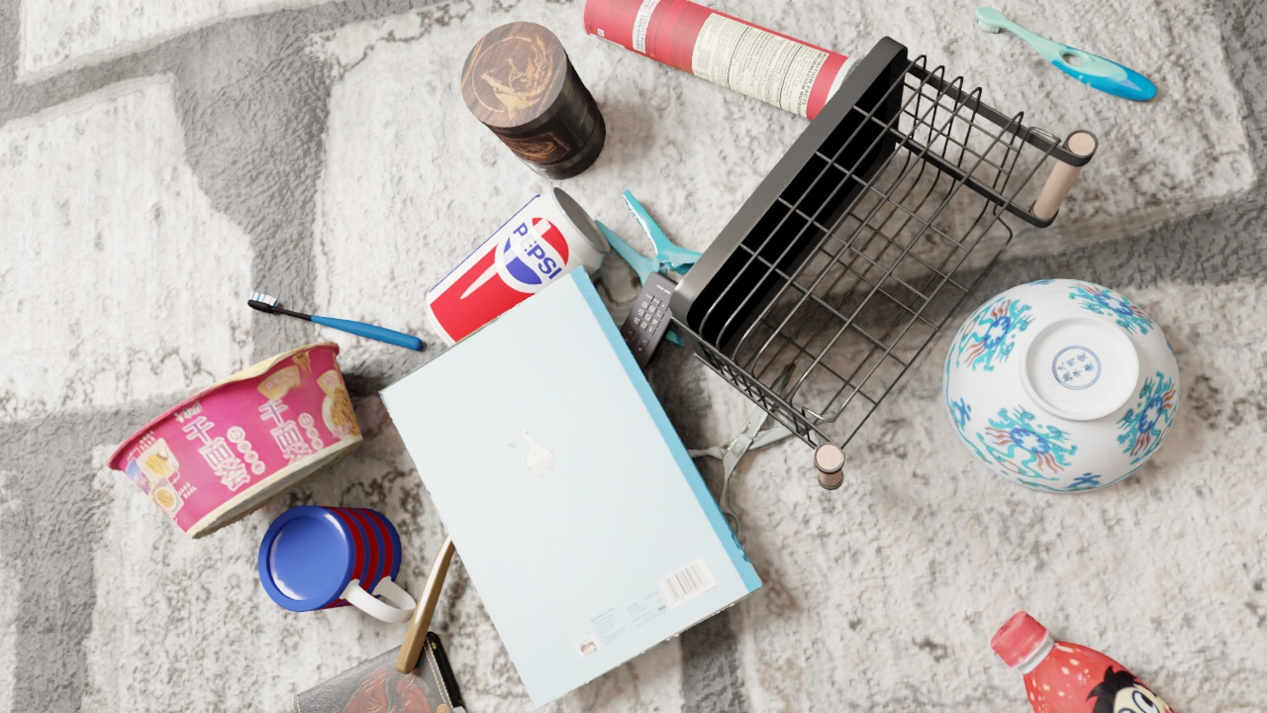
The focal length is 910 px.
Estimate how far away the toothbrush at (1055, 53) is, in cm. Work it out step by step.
Edges: (977, 18), (1154, 97)
Actual span across the view: about 13.7 cm
Apparent span = sqrt((1154 - 977)^2 + (97 - 18)^2) = 194 px
Depth = focal length * actual span / apparent span = 910 * 13.7 / 194 = 64.3 cm
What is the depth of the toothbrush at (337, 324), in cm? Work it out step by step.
Edges: (249, 298), (424, 348)
Actual span across the view: about 15.1 cm
Apparent span = sqrt((424 - 249)^2 + (348 - 298)^2) = 182 px
Depth = focal length * actual span / apparent span = 910 * 15.1 / 182 = 75.5 cm
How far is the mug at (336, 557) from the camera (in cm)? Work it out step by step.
Edges: (258, 561), (401, 561)
Actual span across the view: about 10.7 cm
Apparent span = 401 - 258 = 143 px
Depth = focal length * actual span / apparent span = 910 * 10.7 / 143 = 68.1 cm
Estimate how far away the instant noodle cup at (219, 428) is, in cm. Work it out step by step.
Edges: (111, 469), (337, 345)
Actual span across the view: about 19.1 cm
Apparent span = sqrt((337 - 111)^2 + (469 - 345)^2) = 258 px
Depth = focal length * actual span / apparent span = 910 * 19.1 / 258 = 67.4 cm
